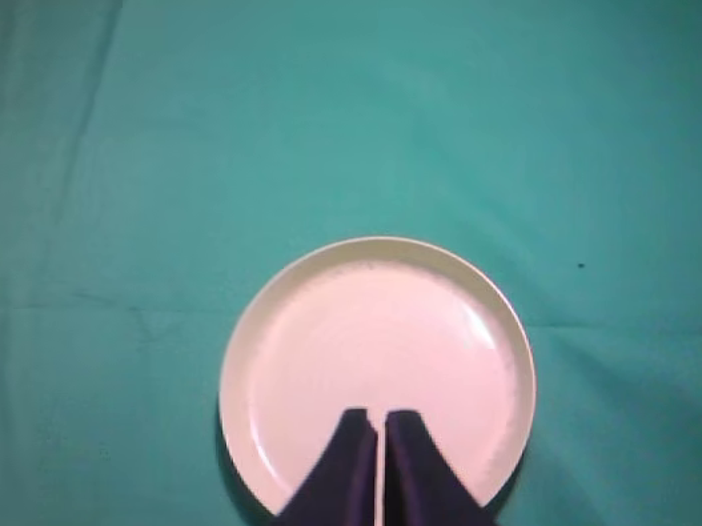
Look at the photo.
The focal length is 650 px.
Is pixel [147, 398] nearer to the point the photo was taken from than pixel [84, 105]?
Yep
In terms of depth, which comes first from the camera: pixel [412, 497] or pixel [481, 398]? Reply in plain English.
Between pixel [412, 497] and pixel [481, 398], the one that comes first in depth is pixel [412, 497].
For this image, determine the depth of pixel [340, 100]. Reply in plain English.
The camera sees pixel [340, 100] at a depth of 53.8 cm.
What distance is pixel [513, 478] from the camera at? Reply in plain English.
From the lens, pixel [513, 478] is about 38.2 cm away.
